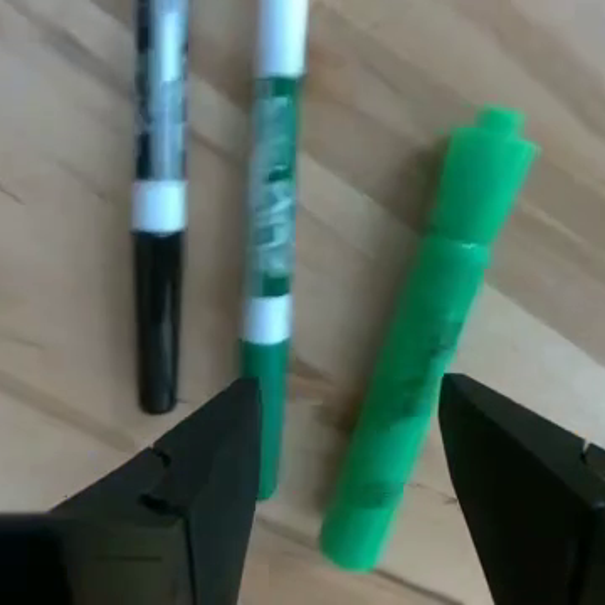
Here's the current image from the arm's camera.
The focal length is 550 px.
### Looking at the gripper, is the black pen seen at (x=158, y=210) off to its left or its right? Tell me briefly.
Left, no doubt.

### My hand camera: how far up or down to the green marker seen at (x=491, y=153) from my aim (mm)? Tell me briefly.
Estimate: 45 mm up.

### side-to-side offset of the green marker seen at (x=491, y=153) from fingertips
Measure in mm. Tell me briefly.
Around 29 mm to the right.

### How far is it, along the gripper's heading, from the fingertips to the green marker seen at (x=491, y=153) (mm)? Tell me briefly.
About 22 mm along the axis.

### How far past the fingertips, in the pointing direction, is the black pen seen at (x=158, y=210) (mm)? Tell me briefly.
Approx. 21 mm.

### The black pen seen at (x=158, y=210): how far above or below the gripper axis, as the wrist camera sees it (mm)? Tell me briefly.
Moving 33 mm up aligns it.

